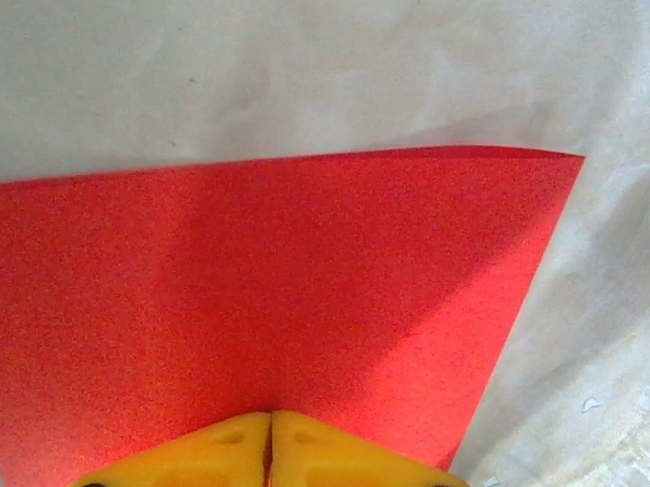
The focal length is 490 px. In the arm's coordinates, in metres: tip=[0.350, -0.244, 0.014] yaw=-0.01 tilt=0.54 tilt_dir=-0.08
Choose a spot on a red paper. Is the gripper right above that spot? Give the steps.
Red paper: pixel (141, 307)
Spot straight below the gripper: (267, 434)
Gap right in the image ~ -0.021 m
Gap up in the image ~ 0.036 m
Image right, in the arm's axes = (cos(yaw), sin(yaw)) = (cos(-0.01), sin(-0.01)) = (1.000, -0.010)
Image up, in the arm's axes = (-sin(yaw), cos(yaw)) = (0.010, 1.000)
Move = gap right * image right + gap up * image up = -0.021 * (1.000, -0.010) + 0.036 * (0.010, 1.000) = (-0.021, 0.036) m
Target = tip + move = (0.350, -0.244) + (-0.021, 0.036) = (0.329, -0.208) m
Length of the move = sqrt((-0.021)**2 + 0.036**2) = 0.042 m
Lined up (within 0.02 m)? 0.042 >= 0.02, so no
